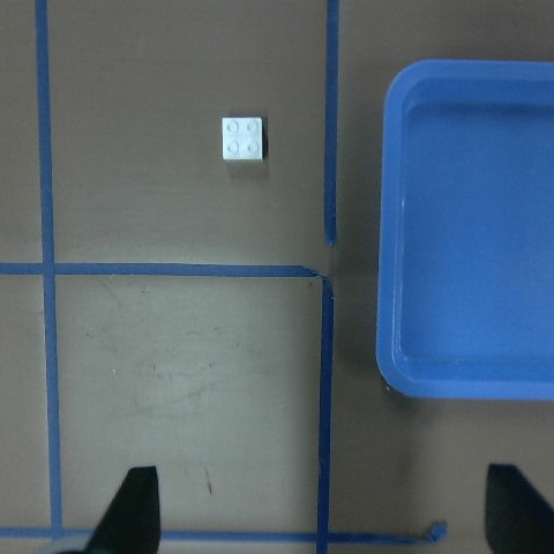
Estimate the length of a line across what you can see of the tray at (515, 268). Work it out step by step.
True size ≈ 26.8 cm
Opposite edges: (512, 398), (518, 63)
Apparent size = √((518 − 512)² + (398 − 63)²) = 335 px
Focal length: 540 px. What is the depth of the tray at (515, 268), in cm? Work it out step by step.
Depth = focal length × true size / apparent size = 540 × 26.8 / 335 = 43.2 cm
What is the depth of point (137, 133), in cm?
45.1
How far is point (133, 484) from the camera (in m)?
0.133
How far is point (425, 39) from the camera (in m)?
0.442
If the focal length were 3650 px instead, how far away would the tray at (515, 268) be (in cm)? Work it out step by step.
Depth = focal length × true size / apparent size = 3650 × 26.8 / 335 = 292.0 cm
